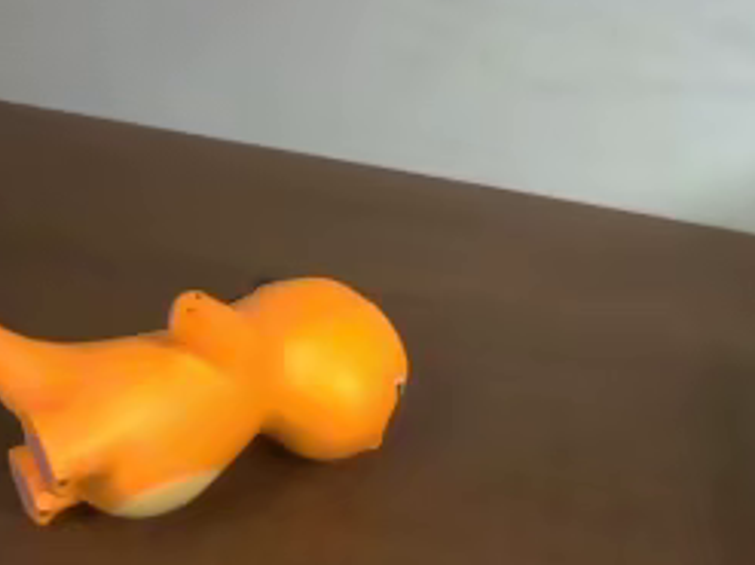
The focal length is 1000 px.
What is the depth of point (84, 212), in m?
0.517
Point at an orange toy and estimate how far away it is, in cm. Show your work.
Position in the image: (145, 407)
Edges: (18, 416), (404, 380)
Apparent size = sqrt((404 - 18)**2 + (416 - 380)**2) = 388 px
True size ~ 13.0 cm
Distance from the camera = focal length * true size / apparent size = 1000 * 13.0 / 388 = 33.5 cm
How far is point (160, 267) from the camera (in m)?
0.481
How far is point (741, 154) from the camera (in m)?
0.608
